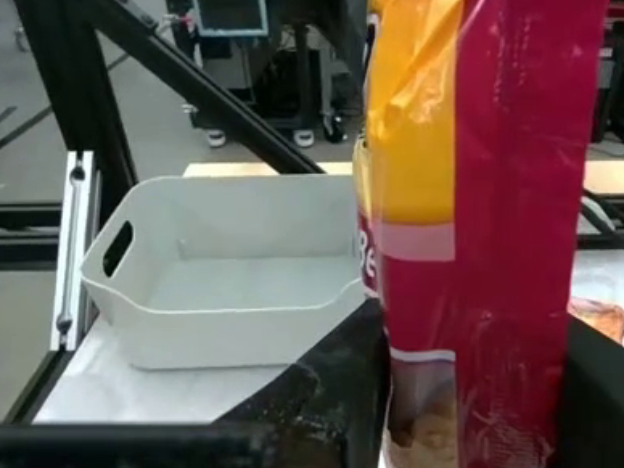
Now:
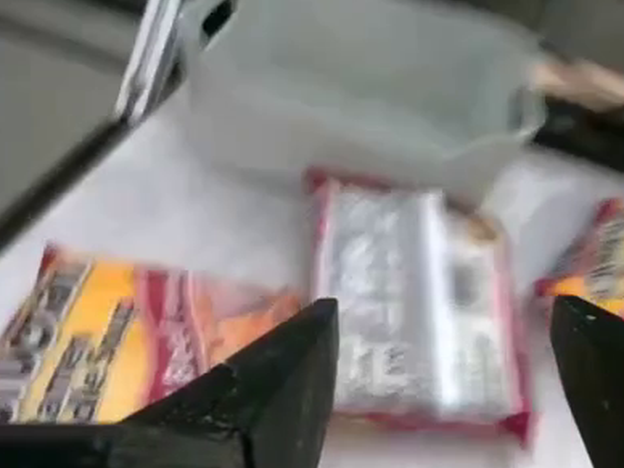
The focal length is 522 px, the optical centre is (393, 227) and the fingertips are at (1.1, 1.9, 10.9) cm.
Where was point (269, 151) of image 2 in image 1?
[187, 345]
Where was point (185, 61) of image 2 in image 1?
[95, 300]
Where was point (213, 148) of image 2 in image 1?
[141, 355]
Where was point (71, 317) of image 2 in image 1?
out of view
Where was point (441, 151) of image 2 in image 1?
[319, 304]
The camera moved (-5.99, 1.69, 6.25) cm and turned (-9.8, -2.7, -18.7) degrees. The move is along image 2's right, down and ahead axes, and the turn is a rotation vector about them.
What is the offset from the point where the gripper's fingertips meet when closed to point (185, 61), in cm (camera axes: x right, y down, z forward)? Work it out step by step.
Same point in image 1: (95, 300)
Lens distortion: small
Corrected for the turn = (95, 300) rotated by (9.8, 2.7, 18.7) degrees = (132, 118)
Disparity in y = 118 - 61 = 57 px
Pixels from centre = 118 - 227 = -109 px
Depth = (focal length × move down - pixels from centre × move ahead) / disparity = (522 × 1.69 - (-109) × 6.25) / 57 = (882.18 - (-681.25)) / 57 = 1563.43 / 57 = 27.4 cm
Right of the camera = (x - centre x) × depth / focal length = (185 - 393) × 27.4 / 522 = -10.9 cm
Down from the camera = (y - centre y) × depth / focal length = (61 - 227) × 27.4 / 522 = -8.7 cm
Offset = (right, down, depth) - fingertips = (-10.9, -8.7, 27.4) - (1.1, 1.9, 10.9) = (-12.0, -10.6, 16.5) cm
Between the fingers? no
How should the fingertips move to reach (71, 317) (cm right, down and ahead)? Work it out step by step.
Same point in image 1: out of view, so can't triangulate
Depth by eye ≈ 18.1 cm
Right of the camera ≈ -11.3 cm
Down from the camera ≈ 3.2 cm
Offset = (right, down, depth) - fingertips = (-11.3, 3.2, 18.1) - (1.1, 1.9, 10.9) = (-12.4, 1.3, 7.2) cm
Between the fingers? no
